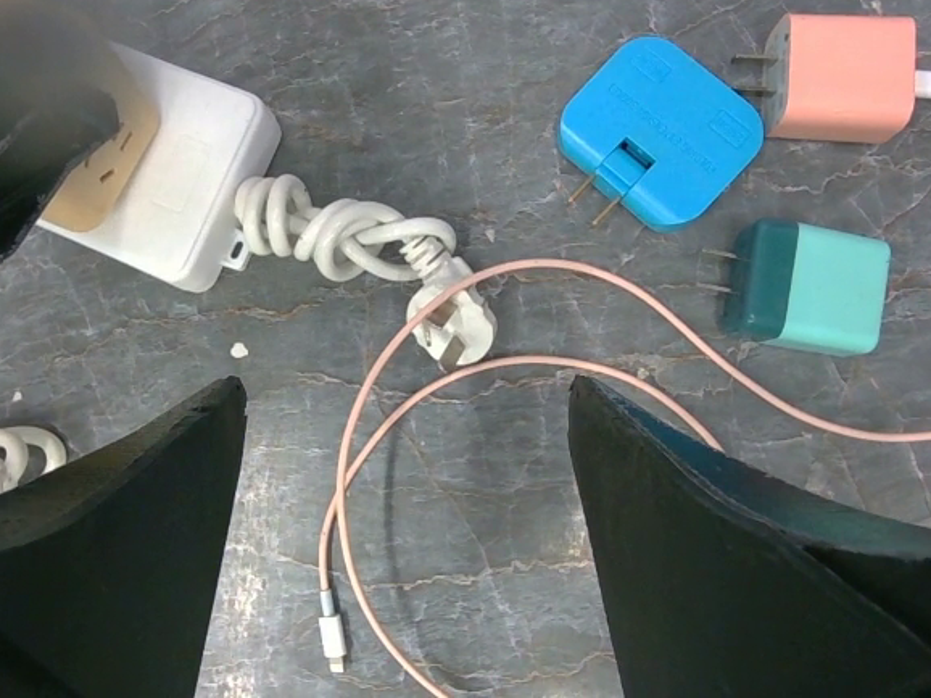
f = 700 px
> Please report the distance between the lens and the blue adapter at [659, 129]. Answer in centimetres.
25.7 cm
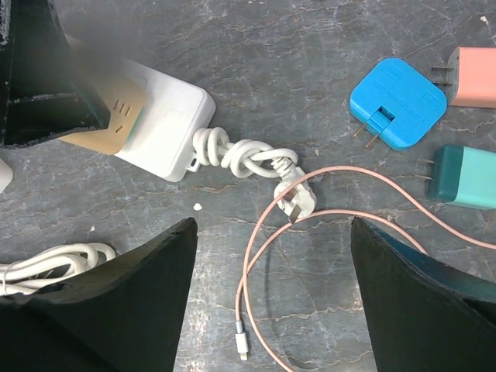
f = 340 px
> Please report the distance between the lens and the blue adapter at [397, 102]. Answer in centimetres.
26.0 cm
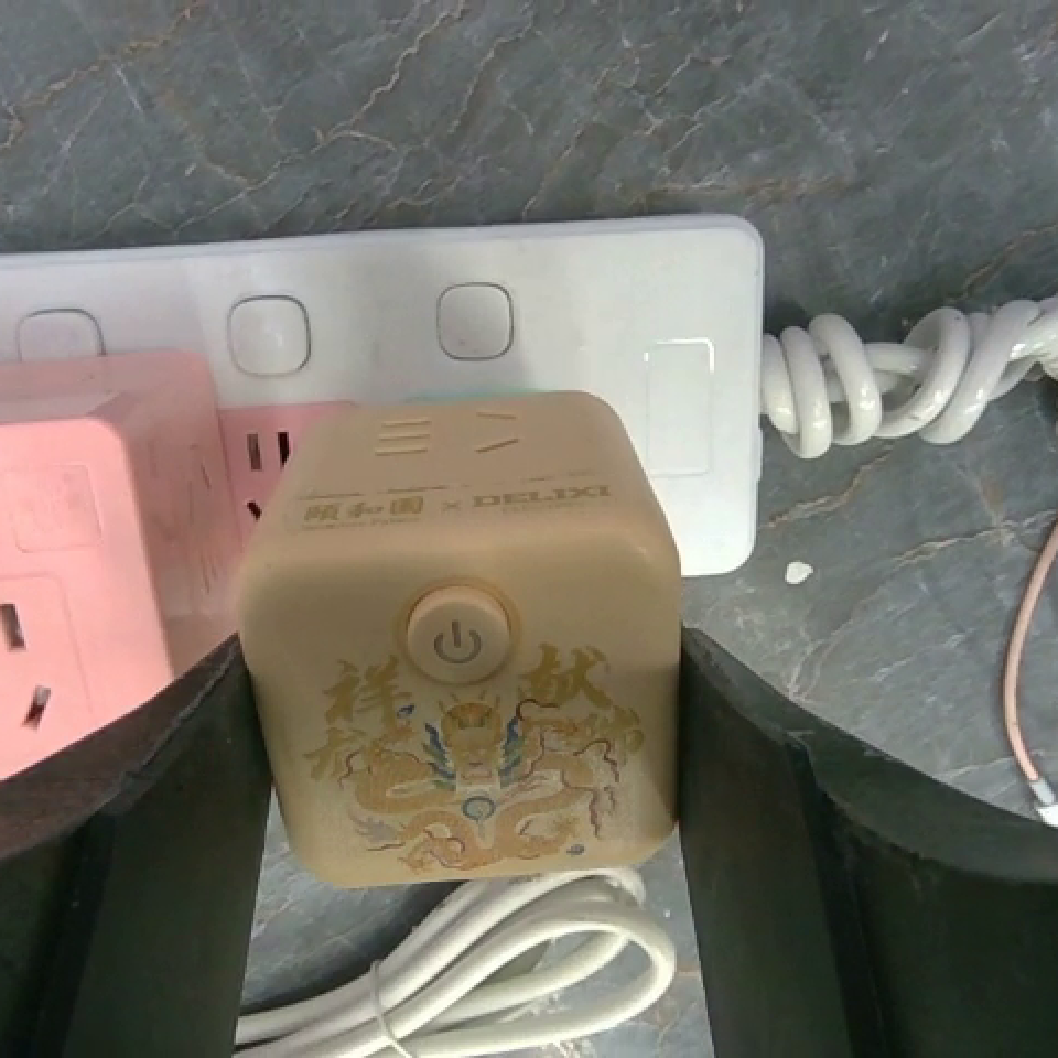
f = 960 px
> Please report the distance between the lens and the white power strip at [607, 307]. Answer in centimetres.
19.7 cm
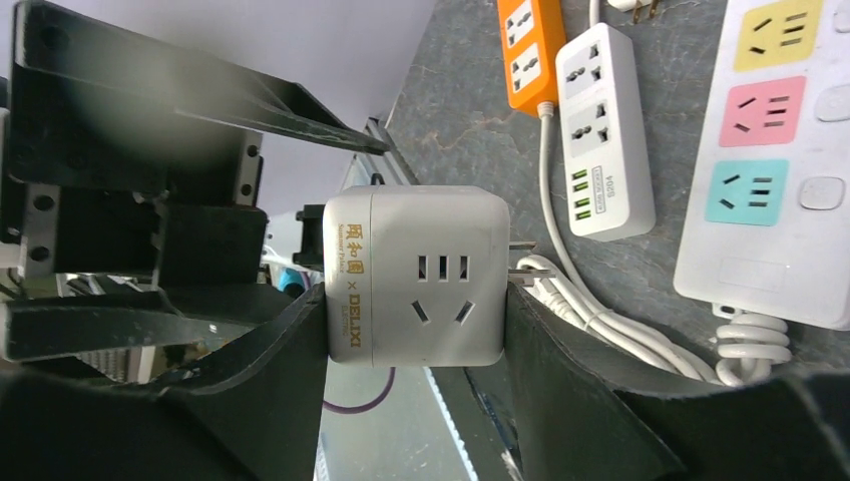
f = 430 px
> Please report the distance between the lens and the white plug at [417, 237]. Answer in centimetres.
13.0 cm
